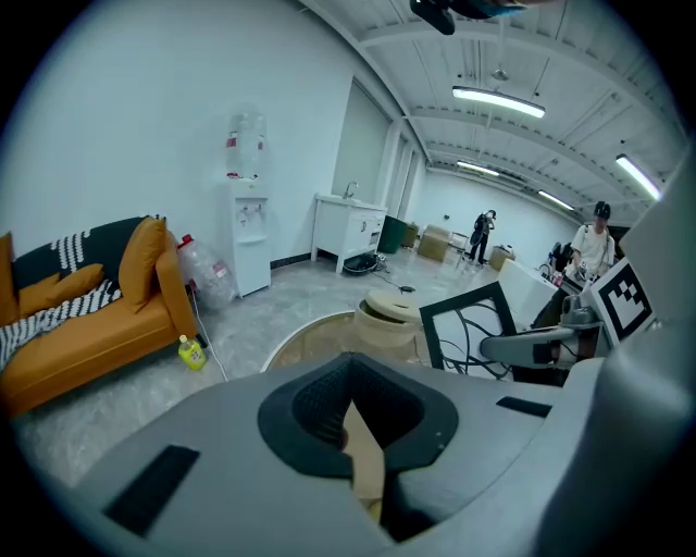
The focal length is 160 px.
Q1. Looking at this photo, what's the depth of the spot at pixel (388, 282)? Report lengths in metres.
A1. Roughly 1.944 metres

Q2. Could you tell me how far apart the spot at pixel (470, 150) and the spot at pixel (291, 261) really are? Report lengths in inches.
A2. Roughly 196.3 inches

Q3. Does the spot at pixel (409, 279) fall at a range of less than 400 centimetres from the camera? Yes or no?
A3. Yes

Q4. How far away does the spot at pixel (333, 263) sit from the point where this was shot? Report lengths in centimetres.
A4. Roughly 211.6 centimetres

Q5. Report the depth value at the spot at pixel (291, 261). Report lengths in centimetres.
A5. Roughly 186.1 centimetres

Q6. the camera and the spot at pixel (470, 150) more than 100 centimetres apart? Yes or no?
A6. Yes

